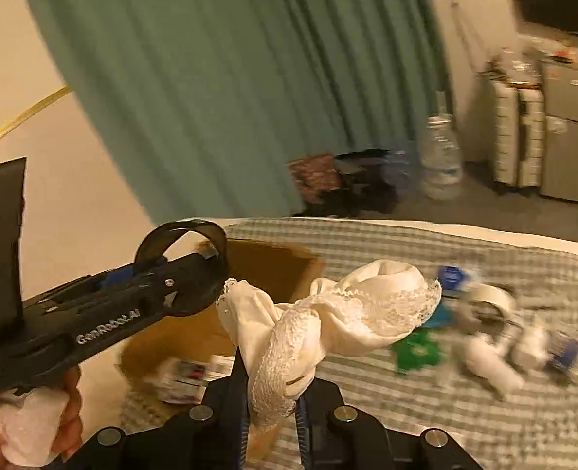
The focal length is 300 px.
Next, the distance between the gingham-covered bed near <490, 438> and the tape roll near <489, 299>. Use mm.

182 mm.

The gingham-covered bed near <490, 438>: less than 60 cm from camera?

Yes.

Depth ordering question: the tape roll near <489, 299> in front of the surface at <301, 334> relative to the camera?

No.

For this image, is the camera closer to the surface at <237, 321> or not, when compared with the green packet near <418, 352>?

Yes.

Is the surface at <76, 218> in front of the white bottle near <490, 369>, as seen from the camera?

No.

